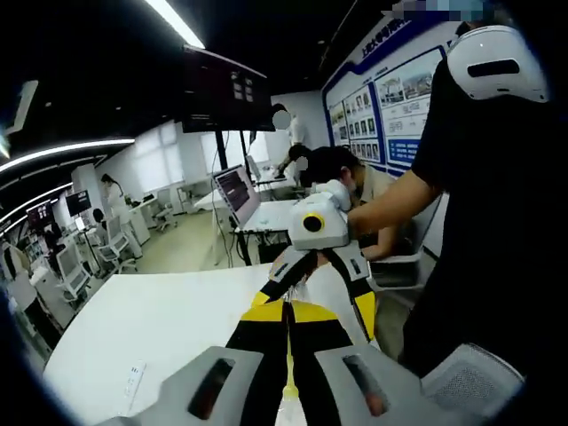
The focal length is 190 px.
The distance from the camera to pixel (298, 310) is 8.8cm.
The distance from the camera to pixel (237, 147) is 418.1cm.
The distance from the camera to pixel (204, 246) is 263.4cm.
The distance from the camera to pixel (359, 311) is 15.3cm.
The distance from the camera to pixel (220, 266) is 208.0cm.
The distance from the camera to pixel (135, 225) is 272.6cm.
